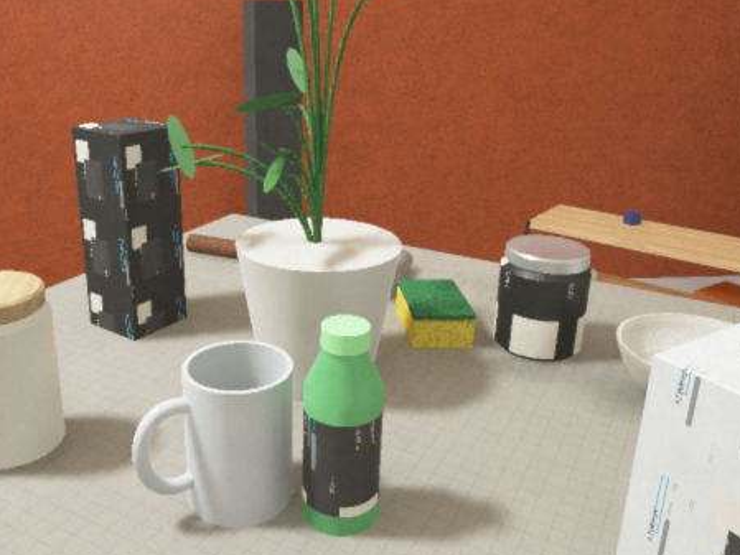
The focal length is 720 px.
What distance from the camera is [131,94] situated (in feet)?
9.007

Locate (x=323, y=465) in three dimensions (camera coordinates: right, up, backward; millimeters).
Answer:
(-29, -116, -447)

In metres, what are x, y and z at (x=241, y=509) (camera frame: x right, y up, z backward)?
(-0.083, -0.149, -0.461)

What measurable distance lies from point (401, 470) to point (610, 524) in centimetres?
14.4

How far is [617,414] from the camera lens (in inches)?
24.40

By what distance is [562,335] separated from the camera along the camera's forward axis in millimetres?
687

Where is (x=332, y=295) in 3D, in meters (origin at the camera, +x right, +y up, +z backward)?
(-0.030, -0.014, -0.559)

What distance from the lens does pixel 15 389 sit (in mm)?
482

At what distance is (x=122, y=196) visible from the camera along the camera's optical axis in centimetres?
64.6

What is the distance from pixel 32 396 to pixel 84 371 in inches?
5.91

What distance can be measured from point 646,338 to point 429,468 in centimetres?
27.8

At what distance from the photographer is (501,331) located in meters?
0.711

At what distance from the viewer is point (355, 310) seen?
575 mm

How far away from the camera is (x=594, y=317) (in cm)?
80.6

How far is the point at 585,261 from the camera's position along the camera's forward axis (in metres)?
0.674
